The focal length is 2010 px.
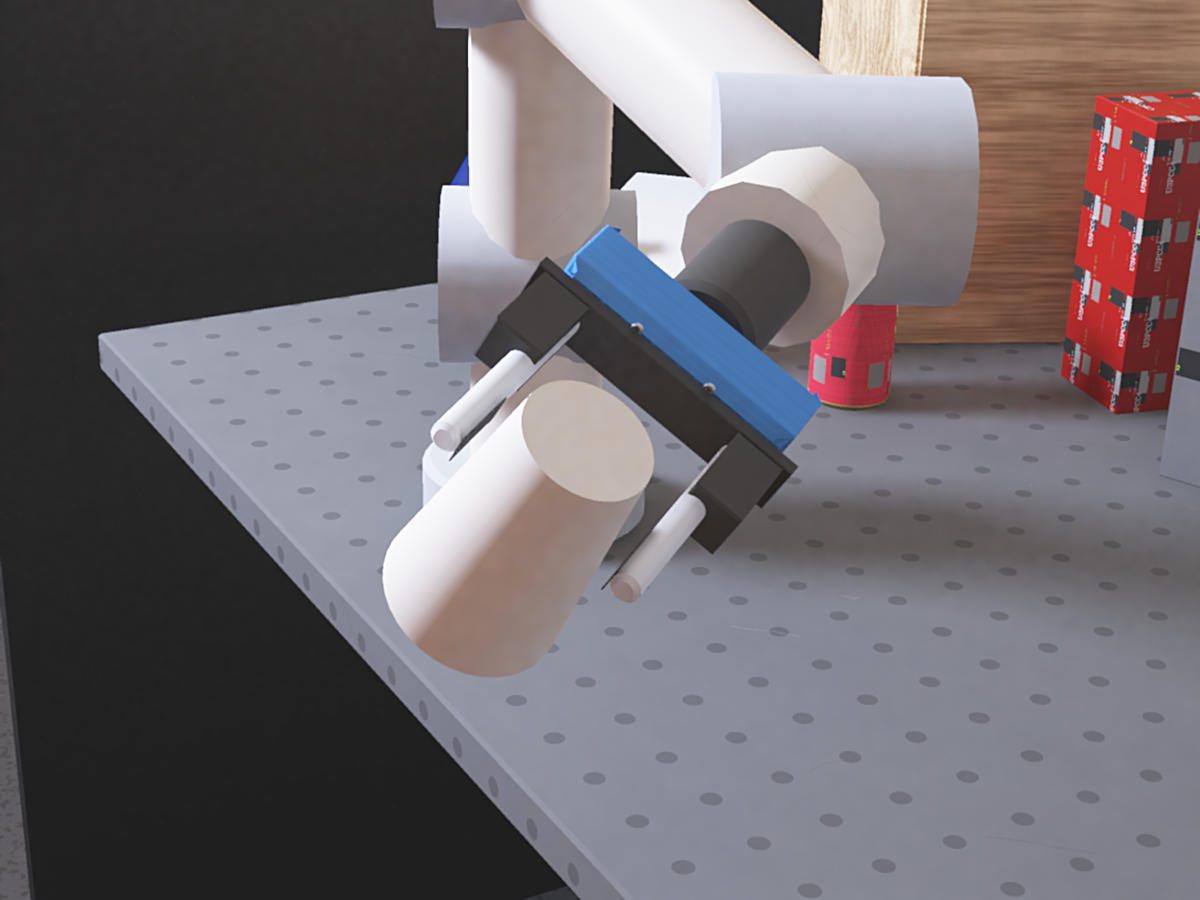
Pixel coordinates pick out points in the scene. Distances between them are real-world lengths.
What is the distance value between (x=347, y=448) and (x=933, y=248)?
506 mm

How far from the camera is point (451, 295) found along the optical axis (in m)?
1.05

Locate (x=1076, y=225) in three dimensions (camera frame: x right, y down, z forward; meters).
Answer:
(0.330, -0.155, 1.391)

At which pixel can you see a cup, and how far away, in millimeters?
(519, 531), 638 millimeters

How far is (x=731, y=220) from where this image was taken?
799 mm

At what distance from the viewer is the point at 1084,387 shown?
1.34m

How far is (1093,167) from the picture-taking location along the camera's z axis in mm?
1305

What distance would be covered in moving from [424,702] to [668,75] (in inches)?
12.79

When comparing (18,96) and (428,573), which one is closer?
(428,573)

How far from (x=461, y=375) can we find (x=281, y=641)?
702 mm

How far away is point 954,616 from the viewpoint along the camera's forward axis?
41.28 inches

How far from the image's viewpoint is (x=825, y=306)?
79.9 centimetres

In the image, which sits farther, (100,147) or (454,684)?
(100,147)

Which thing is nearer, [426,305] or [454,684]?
[454,684]

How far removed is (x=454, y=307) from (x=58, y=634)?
36.47 inches

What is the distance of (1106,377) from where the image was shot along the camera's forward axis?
51.76 inches

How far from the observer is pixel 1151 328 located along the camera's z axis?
50.80 inches

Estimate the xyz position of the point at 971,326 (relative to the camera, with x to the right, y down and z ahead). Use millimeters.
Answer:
(261, -87, 1414)
